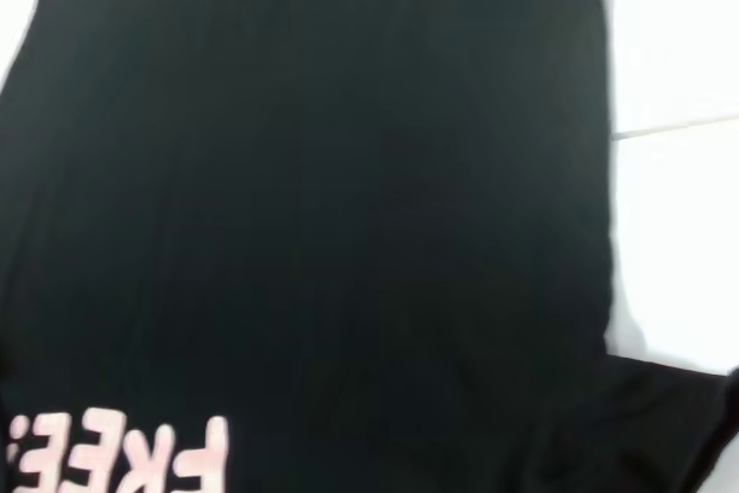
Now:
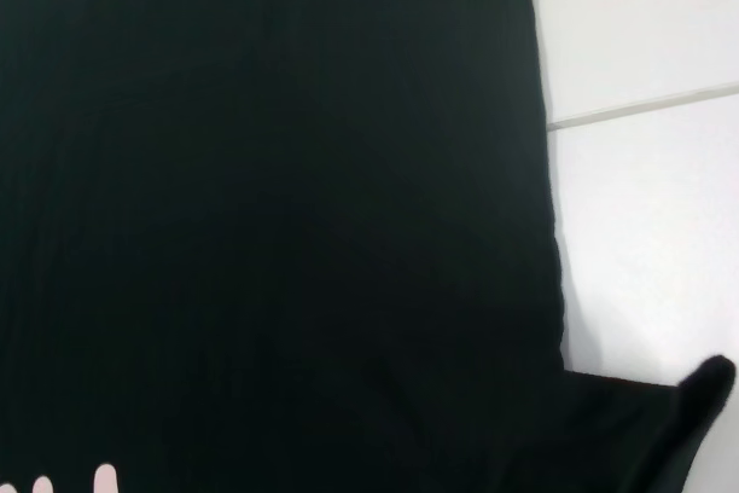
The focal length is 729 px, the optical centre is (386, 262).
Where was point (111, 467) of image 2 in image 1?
[222, 419]
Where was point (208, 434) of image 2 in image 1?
[301, 395]
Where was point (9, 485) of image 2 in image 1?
[137, 430]
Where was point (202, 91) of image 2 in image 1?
[304, 97]
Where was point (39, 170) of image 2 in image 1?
[164, 165]
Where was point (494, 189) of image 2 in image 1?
[557, 192]
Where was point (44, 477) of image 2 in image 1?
[165, 425]
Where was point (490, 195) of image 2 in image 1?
[553, 197]
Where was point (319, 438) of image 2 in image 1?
[393, 403]
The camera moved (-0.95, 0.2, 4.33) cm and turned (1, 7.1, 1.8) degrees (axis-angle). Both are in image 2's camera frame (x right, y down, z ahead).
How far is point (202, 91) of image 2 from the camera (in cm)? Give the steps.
In image 1: (304, 97)
Lens distortion: small
With the camera's turn undone = (304, 97) rotated by (-1, -7.1, -1.8) degrees = (206, 111)
Disparity in y = 111 - 91 = 20 px
Pixels from centre = 111 - 262 = -151 px
Depth = (focal length * move down - pixels from centre * move ahead) / disparity = (729 * 0.2 - (-151) * 4.33) / 20 = (145.8 - (-653.83)) / 20 = 799.63 / 20 = 40.0 cm
